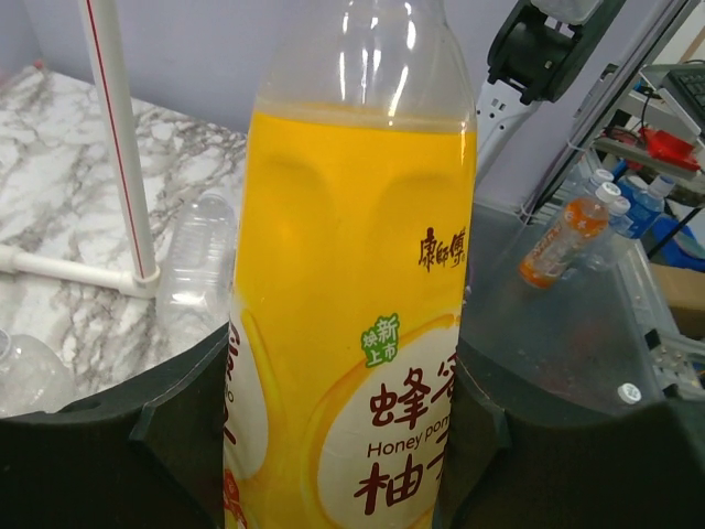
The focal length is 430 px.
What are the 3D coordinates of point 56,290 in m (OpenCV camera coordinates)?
(-0.385, 0.026, 0.550)

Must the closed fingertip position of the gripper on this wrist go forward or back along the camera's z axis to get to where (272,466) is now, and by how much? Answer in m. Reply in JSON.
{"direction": "back", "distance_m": 0.058}

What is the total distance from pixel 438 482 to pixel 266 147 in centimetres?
8.7

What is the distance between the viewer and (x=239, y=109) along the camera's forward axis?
87.9cm

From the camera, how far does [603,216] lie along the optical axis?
2.161 ft

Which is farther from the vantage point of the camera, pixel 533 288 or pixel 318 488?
pixel 533 288

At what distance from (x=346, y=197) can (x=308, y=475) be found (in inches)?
2.23

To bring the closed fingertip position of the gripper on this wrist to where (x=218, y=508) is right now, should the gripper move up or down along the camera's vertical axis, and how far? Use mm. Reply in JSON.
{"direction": "down", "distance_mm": 40}

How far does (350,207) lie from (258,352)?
35 mm

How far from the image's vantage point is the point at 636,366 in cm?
73.2

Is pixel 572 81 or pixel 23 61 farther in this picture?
pixel 23 61

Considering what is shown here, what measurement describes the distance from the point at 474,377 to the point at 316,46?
0.07 m

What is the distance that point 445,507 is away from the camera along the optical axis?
0.337 feet

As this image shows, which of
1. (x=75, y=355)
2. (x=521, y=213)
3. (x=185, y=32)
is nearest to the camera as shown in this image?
(x=75, y=355)

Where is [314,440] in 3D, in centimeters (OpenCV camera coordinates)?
(-0.8, 3.4, 8.6)

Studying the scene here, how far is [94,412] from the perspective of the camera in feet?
0.22

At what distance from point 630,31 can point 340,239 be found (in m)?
0.83

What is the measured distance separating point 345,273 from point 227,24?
2.773 feet

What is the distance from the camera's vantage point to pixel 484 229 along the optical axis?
86.3 cm

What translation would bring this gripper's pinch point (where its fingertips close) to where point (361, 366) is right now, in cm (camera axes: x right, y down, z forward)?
(0.8, 0.0, -6.6)

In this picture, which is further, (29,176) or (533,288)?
(533,288)

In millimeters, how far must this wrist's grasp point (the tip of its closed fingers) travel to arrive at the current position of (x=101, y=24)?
312

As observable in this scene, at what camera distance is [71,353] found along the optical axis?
0.51 metres

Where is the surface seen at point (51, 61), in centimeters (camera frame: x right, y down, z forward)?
(-61.8, -42.3, 86.5)

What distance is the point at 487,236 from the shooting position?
853 mm

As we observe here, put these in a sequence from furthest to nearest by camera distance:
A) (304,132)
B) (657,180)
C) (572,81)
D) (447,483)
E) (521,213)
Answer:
(521,213), (657,180), (572,81), (447,483), (304,132)

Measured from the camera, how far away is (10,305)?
0.52 metres
